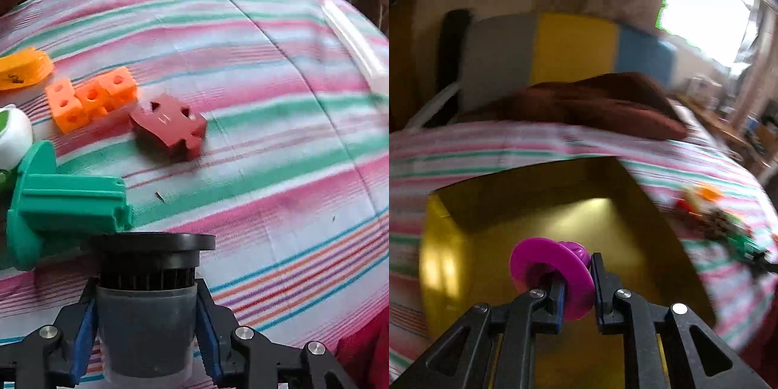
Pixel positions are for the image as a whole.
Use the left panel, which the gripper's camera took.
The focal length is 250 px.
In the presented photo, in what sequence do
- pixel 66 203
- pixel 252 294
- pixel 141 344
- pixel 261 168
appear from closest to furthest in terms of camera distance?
pixel 141 344, pixel 66 203, pixel 252 294, pixel 261 168

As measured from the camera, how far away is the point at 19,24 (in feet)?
0.675

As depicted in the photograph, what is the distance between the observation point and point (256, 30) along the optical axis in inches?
8.50

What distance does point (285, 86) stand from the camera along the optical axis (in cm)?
18.9

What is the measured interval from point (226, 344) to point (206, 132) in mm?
129

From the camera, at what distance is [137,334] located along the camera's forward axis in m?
0.082

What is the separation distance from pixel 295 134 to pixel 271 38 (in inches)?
4.79

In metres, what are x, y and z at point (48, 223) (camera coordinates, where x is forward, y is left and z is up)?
(0.109, 0.072, -0.014)

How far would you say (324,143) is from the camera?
6.81 inches

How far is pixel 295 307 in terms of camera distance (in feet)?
0.429

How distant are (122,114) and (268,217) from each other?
119 millimetres

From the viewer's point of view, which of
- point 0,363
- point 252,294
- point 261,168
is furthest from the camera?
point 261,168

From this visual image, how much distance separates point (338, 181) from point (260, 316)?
0.109 meters

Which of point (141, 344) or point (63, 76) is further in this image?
point (63, 76)

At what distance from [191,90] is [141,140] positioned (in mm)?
58

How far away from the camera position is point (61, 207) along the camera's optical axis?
106 millimetres

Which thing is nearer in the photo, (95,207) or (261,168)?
(95,207)

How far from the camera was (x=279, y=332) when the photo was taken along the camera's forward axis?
0.125m

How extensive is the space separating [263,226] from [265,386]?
100 mm

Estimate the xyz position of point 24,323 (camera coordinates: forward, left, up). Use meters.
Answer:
(0.110, 0.100, -0.078)

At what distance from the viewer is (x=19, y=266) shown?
0.104 meters

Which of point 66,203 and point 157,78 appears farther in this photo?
point 157,78

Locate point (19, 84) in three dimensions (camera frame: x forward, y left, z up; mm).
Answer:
(165, 145, 104)
